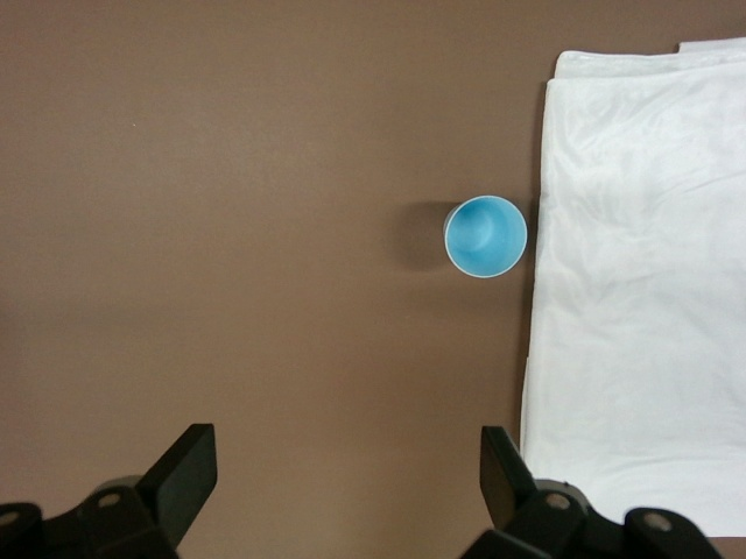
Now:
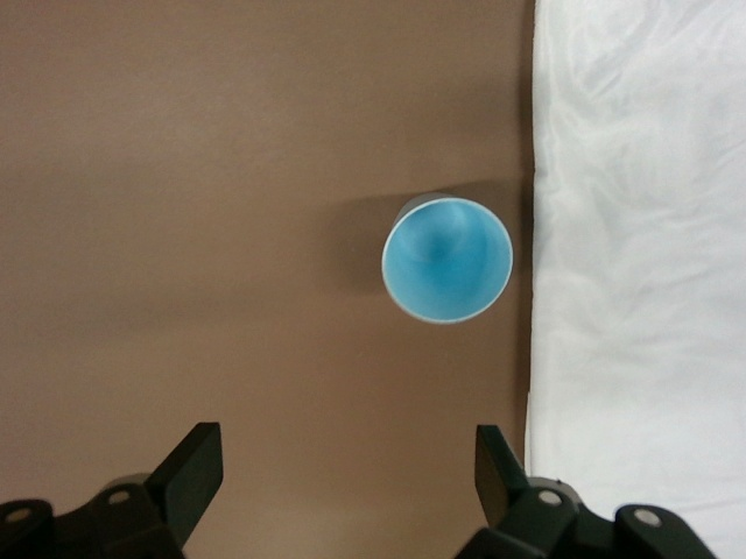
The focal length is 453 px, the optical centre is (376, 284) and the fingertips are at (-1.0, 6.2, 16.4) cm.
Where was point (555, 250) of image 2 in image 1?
[551, 248]
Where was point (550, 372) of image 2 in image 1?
[544, 338]
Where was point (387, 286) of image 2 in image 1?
[448, 253]
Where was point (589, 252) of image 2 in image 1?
[574, 252]
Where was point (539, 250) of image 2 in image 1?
[540, 247]
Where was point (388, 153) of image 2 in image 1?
[443, 174]
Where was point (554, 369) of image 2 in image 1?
[546, 336]
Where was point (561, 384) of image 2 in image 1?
[551, 349]
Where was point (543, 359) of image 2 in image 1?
[539, 328]
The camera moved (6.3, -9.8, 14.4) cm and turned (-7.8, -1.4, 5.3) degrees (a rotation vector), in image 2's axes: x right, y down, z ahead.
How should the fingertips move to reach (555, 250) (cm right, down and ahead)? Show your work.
In image 1: (551, 248)
Lens distortion: small
With the camera's turn undone = (551, 248) rotated by (7.8, 1.4, -5.3) degrees = (561, 167)
Shift in y = 167 - 250 = -83 px
Pixels from centre = 167 - 284 = -117 px
Depth = (focal length * move down - pixels from centre * move ahead) / shift = (453 * (-9.8) - (-117) * 14.4) / (-83) = (-4439.4 - (-1684.8)) / (-83) = -2754.6 / (-83) = 33.2 cm
Right of the camera = (x - centre x) * depth / focal length = (555 - 376) * 33.2 / 453 = 13.1 cm
Down from the camera = (y - centre y) * depth / focal length = (250 - 284) * 33.2 / 453 = -2.5 cm
From the fingertips = (right, down, depth) - fingertips = (13.1, -2.5, 33.2) - (-1.0, 6.2, 16.4) = (14.1, -8.7, 16.8) cm
If I closed now, would that point be between the fingertips? no
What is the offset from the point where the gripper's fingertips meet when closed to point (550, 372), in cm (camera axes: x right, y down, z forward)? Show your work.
In image 1: (544, 338)
Lens distortion: small
With the camera's turn undone = (544, 338) rotated by (7.8, 1.4, -5.3) degrees = (557, 260)
Shift in y = 260 - 372 = -112 px
Pixels from centre = 260 - 284 = -24 px
Depth = (focal length * move down - pixels from centre * move ahead) / shift = (453 * (-9.8) - (-24) * 14.4) / (-112) = (-4439.4 - (-345.6)) / (-112) = -4093.8 / (-112) = 36.6 cm
Right of the camera = (x - centre x) * depth / focal length = (550 - 376) * 36.6 / 453 = 14.1 cm
Down from the camera = (y - centre y) * depth / focal length = (372 - 284) * 36.6 / 453 = 7.1 cm
From the fingertips = (right, down, depth) - fingertips = (14.1, 7.1, 36.6) - (-1.0, 6.2, 16.4) = (15.1, 0.9, 20.2) cm
If I closed now, would that point be between the fingertips? no
